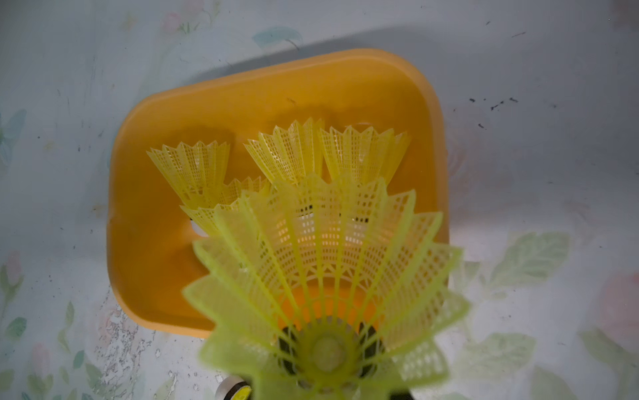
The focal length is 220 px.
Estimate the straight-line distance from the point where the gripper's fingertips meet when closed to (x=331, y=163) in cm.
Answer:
11.3

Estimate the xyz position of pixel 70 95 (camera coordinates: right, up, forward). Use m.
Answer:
(-0.361, 0.149, 0.322)

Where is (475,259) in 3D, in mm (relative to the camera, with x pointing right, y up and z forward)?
(116, -37, 170)

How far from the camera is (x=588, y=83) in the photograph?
15.9 cm

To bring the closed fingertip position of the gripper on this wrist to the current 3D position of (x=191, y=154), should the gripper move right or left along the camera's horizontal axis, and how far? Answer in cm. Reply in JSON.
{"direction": "left", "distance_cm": 11.2}

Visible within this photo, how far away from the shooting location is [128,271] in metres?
0.181

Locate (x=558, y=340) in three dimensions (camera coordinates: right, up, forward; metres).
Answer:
(0.163, -0.085, 0.154)

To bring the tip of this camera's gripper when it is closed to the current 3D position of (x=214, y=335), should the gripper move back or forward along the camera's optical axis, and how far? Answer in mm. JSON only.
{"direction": "back", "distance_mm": 27}

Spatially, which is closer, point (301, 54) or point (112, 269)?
point (112, 269)

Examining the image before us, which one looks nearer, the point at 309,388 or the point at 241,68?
the point at 309,388

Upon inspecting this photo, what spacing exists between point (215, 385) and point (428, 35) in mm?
365

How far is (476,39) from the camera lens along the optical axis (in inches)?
7.12

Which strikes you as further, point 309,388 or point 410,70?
point 410,70

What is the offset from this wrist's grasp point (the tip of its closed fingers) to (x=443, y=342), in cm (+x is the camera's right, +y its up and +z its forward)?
(9.3, -4.6, 7.7)

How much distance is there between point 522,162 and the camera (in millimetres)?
166

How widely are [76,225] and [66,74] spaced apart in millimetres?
210

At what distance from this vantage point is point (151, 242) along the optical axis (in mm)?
199

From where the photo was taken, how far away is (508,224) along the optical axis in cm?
16.6

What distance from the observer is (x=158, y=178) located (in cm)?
19.9

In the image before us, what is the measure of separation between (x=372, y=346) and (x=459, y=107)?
182 mm

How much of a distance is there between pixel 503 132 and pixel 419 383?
7.23 inches

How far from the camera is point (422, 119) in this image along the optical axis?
13.4 centimetres

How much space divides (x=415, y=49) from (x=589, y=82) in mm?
122

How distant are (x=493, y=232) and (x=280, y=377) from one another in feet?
0.575

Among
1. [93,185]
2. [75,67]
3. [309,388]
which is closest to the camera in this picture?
[309,388]

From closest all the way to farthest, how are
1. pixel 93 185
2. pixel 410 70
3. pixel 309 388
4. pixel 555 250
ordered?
pixel 309 388
pixel 410 70
pixel 555 250
pixel 93 185

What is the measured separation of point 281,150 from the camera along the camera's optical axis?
0.180 meters
